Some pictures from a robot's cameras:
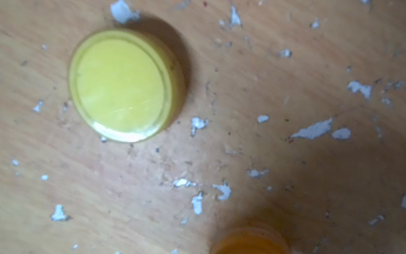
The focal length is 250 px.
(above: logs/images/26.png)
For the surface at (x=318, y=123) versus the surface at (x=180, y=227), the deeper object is the surface at (x=180, y=227).
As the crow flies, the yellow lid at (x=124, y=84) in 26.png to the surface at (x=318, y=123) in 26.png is 6.5 centimeters.
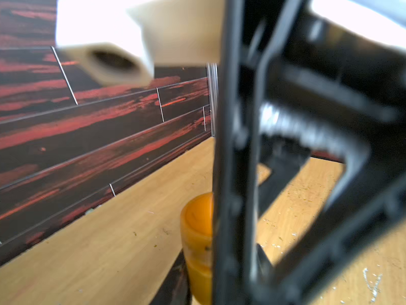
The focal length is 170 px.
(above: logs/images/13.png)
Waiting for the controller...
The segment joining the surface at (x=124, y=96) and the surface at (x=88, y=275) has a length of 40.1 centimeters.
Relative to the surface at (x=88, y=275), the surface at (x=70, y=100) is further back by 7.8 centimeters.
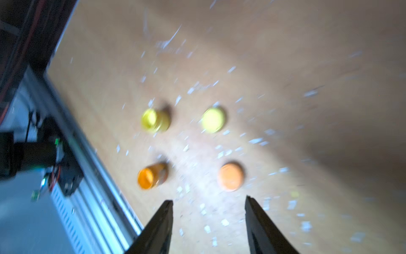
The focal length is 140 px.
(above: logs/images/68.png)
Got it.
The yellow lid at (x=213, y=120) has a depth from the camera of 20.4 centimeters.
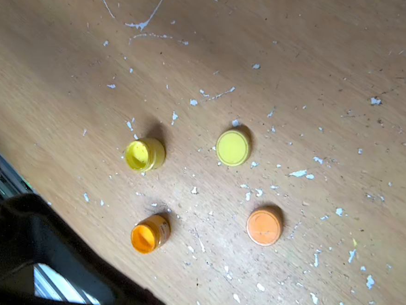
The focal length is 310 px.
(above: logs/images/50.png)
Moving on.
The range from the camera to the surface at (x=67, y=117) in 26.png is 10.2 centimeters.
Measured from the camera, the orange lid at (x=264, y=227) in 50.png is 29.5 centimeters away.
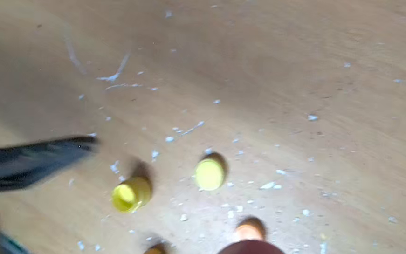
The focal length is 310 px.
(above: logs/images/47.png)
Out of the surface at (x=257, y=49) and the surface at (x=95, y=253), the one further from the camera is the surface at (x=95, y=253).
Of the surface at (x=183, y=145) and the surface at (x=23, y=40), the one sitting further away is the surface at (x=23, y=40).
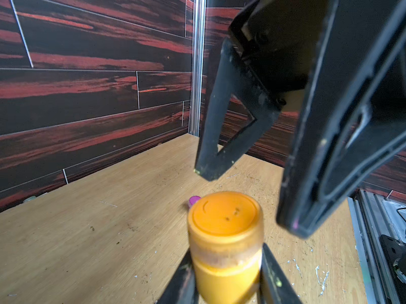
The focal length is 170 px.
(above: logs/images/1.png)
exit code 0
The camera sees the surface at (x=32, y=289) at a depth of 28.5 centimeters.
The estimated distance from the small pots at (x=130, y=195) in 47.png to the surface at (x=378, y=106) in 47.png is 27.2 centimeters.
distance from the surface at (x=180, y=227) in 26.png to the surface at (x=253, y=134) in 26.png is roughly 4.7 centimeters
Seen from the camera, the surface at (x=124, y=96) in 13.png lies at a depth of 50.7 centimeters.
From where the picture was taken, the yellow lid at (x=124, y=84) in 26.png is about 8.5 centimeters away.
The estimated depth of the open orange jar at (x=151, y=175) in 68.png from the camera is 20.9 centimeters.
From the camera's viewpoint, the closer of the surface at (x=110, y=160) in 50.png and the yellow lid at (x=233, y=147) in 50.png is the yellow lid at (x=233, y=147) in 50.png.
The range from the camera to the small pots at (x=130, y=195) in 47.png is 36.0 centimeters.
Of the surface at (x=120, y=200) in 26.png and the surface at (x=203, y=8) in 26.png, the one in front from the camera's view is the surface at (x=203, y=8) in 26.png.
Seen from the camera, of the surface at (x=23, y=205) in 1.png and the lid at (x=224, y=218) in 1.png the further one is the surface at (x=23, y=205) in 1.png.
